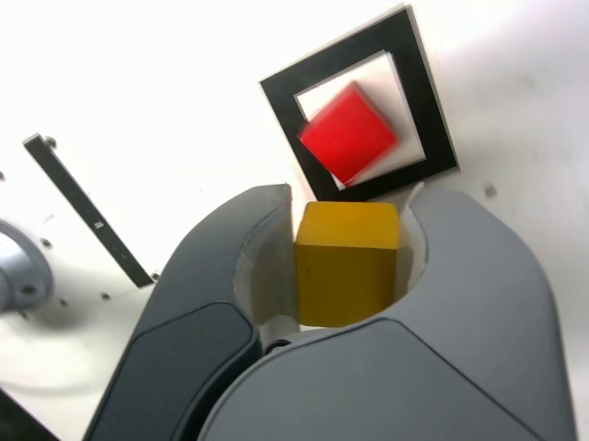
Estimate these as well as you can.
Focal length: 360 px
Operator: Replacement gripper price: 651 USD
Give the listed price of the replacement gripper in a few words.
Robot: 651 USD
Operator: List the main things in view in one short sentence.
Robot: A grey gripper, two coloured cubes, a black square frame and a dark strip are on or above a white surface.
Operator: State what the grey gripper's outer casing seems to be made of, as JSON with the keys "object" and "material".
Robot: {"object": "gripper casing", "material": "plastic"}
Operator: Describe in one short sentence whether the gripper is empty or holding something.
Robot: The gripper has a block between its fingers.
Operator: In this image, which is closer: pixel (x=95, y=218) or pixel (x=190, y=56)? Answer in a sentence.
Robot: It looks like pixel (x=190, y=56) is nearer.
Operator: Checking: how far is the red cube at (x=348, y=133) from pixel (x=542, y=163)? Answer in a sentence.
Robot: That's roughly 132 mm.
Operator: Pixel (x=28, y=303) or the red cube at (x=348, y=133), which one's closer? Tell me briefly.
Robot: The red cube at (x=348, y=133).
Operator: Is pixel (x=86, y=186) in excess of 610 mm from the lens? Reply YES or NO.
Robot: NO
